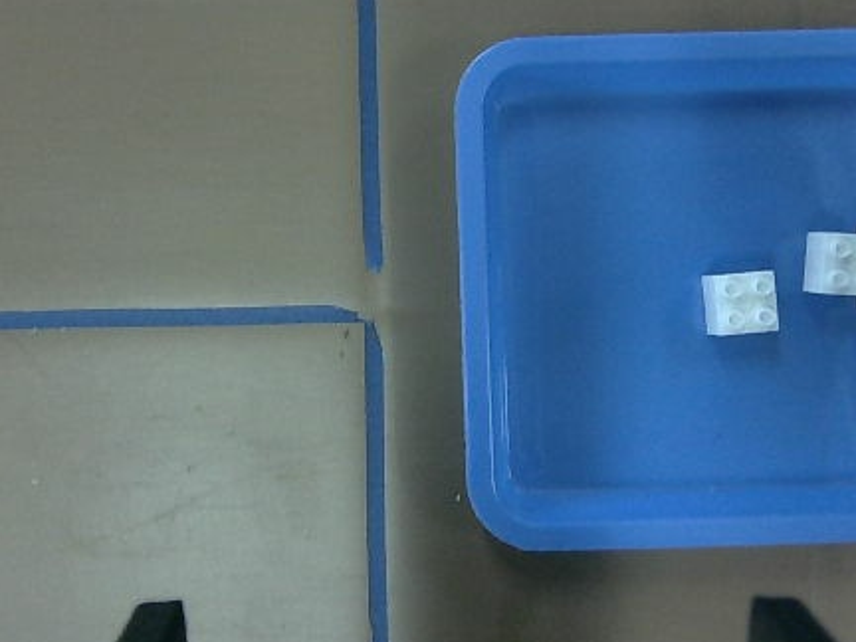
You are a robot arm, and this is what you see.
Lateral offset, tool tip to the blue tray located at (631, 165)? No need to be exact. 4 in to the right
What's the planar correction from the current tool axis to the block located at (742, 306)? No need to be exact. 6 in to the right, 0 in up
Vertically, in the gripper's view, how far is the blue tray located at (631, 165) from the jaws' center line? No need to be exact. 3 in up
